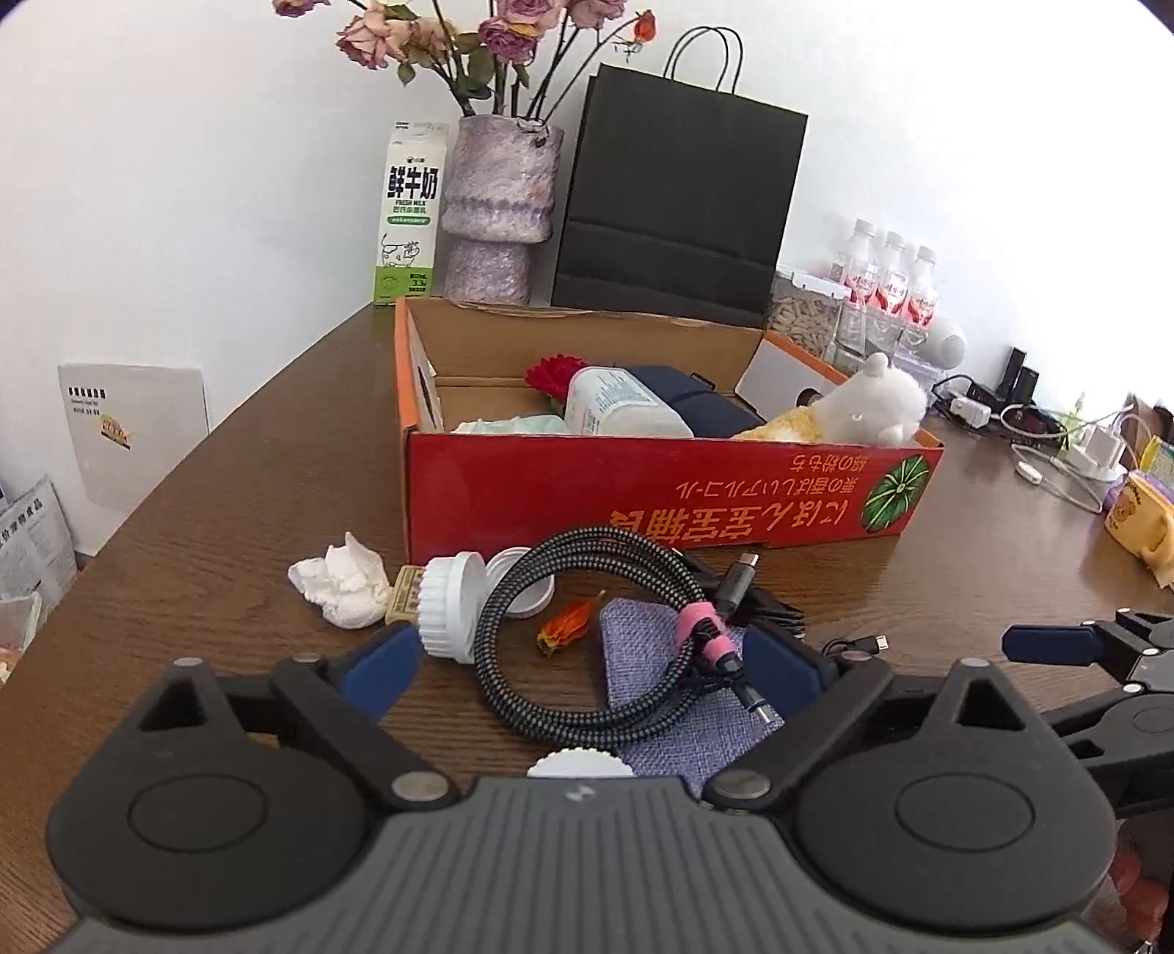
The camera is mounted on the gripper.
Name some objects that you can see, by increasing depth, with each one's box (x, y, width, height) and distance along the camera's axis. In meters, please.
- white plastic bottle cap: [418, 551, 70, 113]; 0.178 m
- crumpled white tissue: [287, 531, 104, 99]; 0.197 m
- purple cloth: [599, 599, 169, 197]; 0.207 m
- white plastic bottle cap: [486, 547, 69, 72]; 0.214 m
- black braided cable coil: [473, 525, 245, 224]; 0.214 m
- white plush toy: [734, 352, 193, 95]; 0.264 m
- red cardboard box: [394, 298, 548, 266]; 0.411 m
- purple stone vase: [440, 114, 124, 191]; 0.538 m
- black paper bag: [552, 66, 255, 261]; 0.555 m
- milk carton: [373, 122, 75, 182]; 0.589 m
- white plastic bottle: [828, 219, 50, 85]; 0.651 m
- white plastic bottle: [873, 231, 37, 86]; 0.664 m
- white plastic bottle: [905, 246, 33, 82]; 0.672 m

